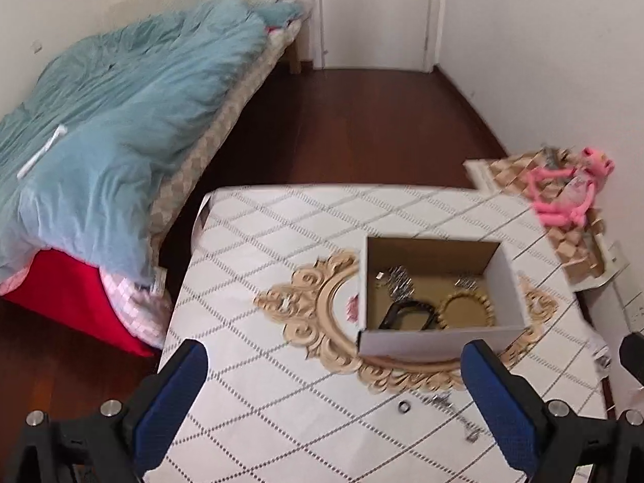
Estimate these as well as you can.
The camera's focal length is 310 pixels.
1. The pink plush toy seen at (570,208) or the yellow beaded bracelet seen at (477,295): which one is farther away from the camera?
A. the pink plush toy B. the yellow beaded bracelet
A.
